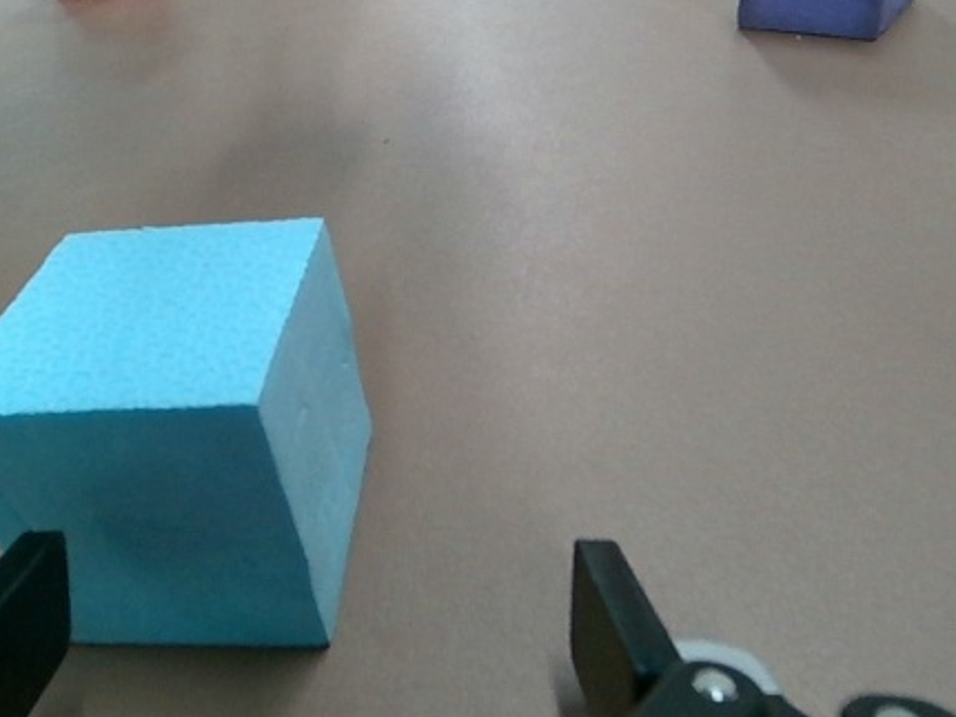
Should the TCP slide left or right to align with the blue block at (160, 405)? Left
